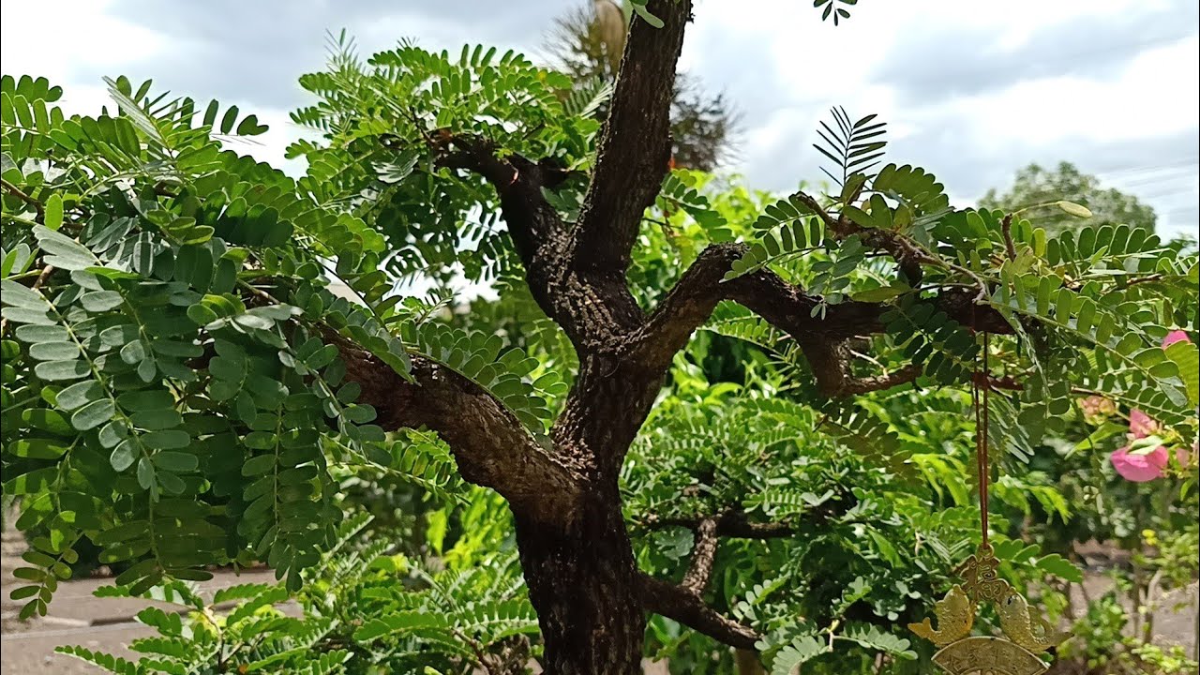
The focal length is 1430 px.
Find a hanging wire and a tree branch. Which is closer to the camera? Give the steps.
Hanging wire: pixel (981, 435), depth ≈ 92.0 cm
Tree branch: pixel (787, 320), depth ≈ 83.4 cm
Depths: 83.4 < 92.0
Answer: tree branch
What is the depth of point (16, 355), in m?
0.62
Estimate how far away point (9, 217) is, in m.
0.62
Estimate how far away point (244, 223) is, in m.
0.66
